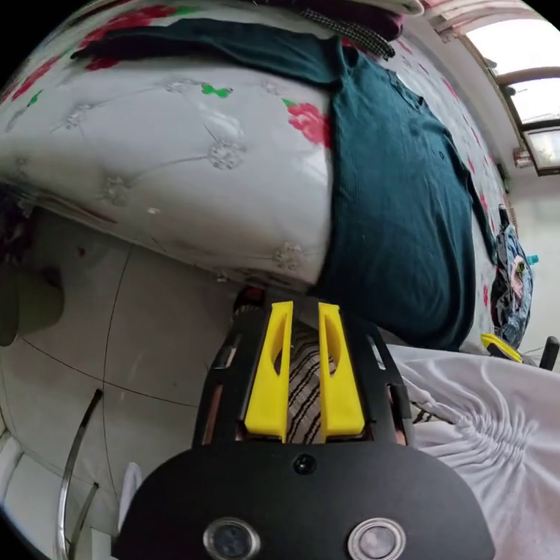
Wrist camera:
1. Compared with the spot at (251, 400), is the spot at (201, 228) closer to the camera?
nope
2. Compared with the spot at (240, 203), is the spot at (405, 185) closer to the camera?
nope
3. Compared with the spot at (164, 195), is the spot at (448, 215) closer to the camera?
nope
